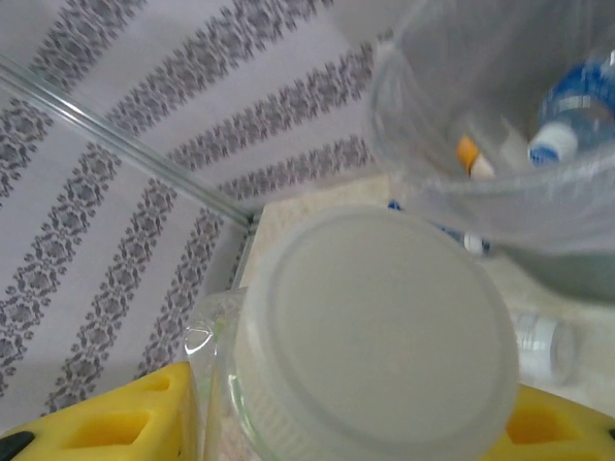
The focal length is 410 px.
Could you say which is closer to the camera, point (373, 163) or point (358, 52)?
point (358, 52)

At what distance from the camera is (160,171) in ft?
2.856

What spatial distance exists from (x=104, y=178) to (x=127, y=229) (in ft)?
0.354

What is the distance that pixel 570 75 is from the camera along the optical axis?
1.100 feet

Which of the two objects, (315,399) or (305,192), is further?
(305,192)

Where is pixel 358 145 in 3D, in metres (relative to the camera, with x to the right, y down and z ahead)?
(0.085, -0.141, 0.677)

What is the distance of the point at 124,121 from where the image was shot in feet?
2.545

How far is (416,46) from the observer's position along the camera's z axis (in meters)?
0.376

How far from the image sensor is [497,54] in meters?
0.407

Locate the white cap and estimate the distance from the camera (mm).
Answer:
(376, 334), 52 mm

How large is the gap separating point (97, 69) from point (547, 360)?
0.738 meters

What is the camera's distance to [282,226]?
86.9 cm

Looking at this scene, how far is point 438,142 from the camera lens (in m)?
0.407

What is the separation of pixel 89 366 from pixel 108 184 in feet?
1.148

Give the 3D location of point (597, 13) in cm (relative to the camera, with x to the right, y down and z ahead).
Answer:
(25.6, -19.1, 35.5)

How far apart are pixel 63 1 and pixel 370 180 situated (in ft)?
1.745

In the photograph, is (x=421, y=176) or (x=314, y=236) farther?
(x=421, y=176)

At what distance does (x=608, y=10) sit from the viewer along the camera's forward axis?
13.78 inches
